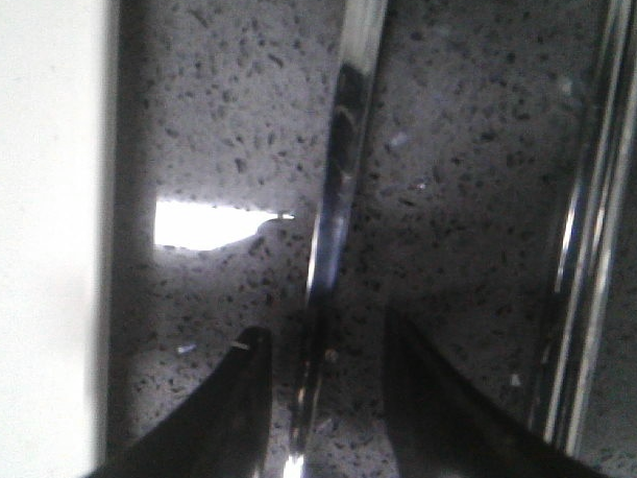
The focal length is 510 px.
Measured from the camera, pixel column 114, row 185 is 12.1 centimetres away.
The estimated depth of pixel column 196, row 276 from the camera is 12.6 centimetres.
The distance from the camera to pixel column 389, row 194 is 11.9 centimetres.
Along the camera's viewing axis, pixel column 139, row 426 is 13.7 centimetres out.
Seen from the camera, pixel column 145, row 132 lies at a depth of 11.9 centimetres.
